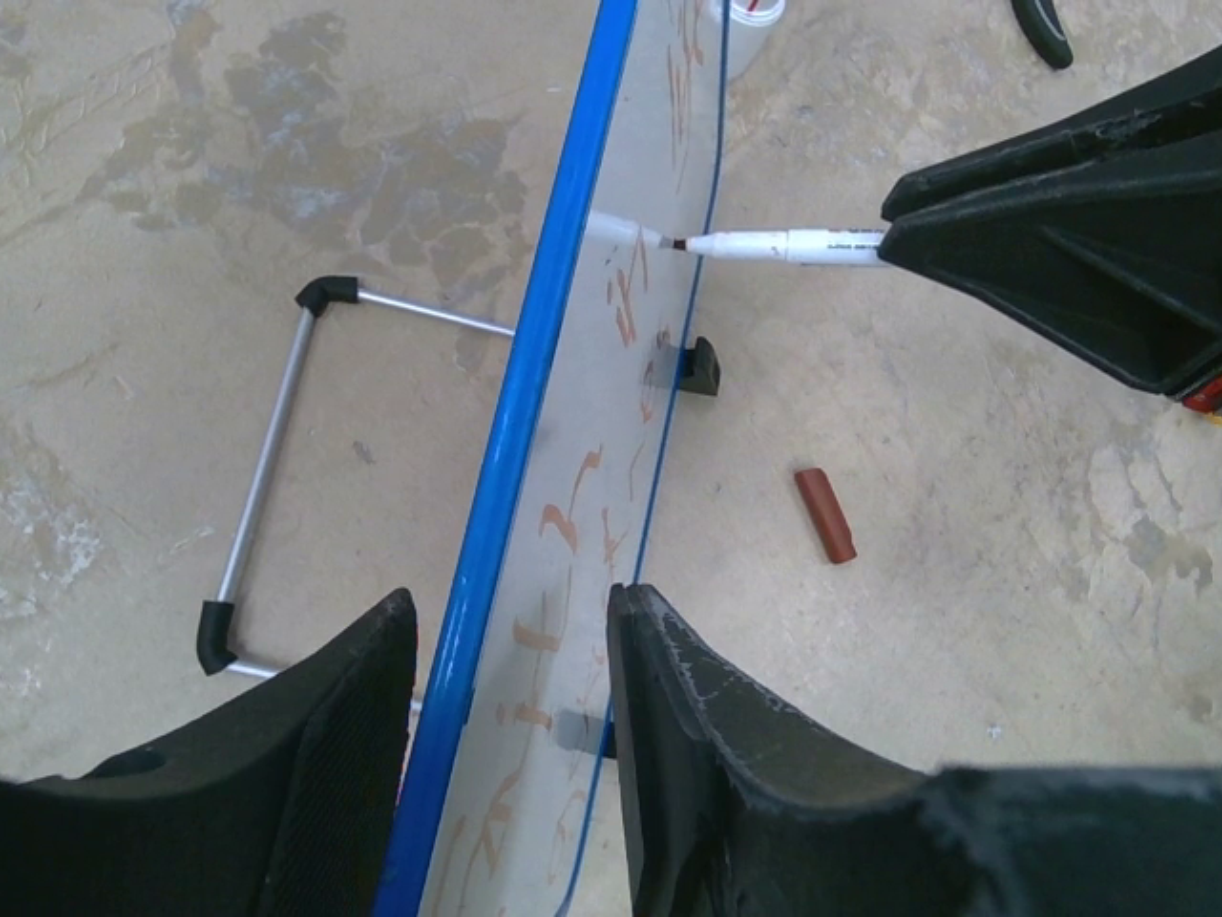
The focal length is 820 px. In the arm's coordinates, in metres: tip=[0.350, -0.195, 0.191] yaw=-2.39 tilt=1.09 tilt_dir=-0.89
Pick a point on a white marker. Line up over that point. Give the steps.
White marker: pixel (802, 247)
Going straight down, the gripper lands at: (526, 600)
Gap right in the image ≈ 0.079 m
Gap up in the image ≈ 0.100 m
Image right, in the arm's axes = (cos(yaw), sin(yaw)) = (cos(-2.39), sin(-2.39)) = (-0.731, -0.683)
Image up, in the arm's axes = (-sin(yaw), cos(yaw)) = (0.683, -0.731)
Move = gap right × image right + gap up × image up = 0.079 × (-0.731, -0.683) + 0.100 × (0.683, -0.731) = (0.011, -0.127) m
New position = tip + move = (0.350, -0.195) + (0.011, -0.127) = (0.361, -0.322) m
Distance to move = √(0.011² + (-0.127)²) = 0.127 m
Already lined up (within 0.02 m)? 0.127 ≥ 0.02, so no
